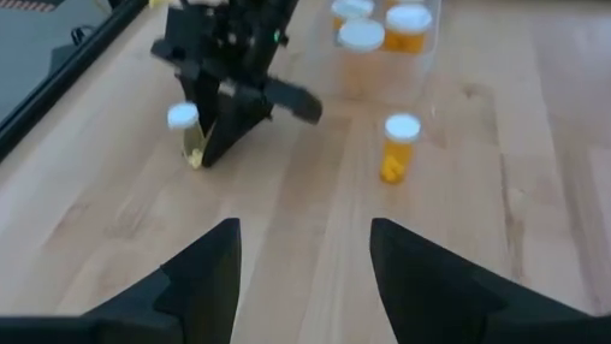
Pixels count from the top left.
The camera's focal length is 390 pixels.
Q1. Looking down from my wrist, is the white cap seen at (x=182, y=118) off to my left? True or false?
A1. True.

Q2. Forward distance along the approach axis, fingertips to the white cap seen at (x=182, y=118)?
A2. Roughly 23 centimetres.

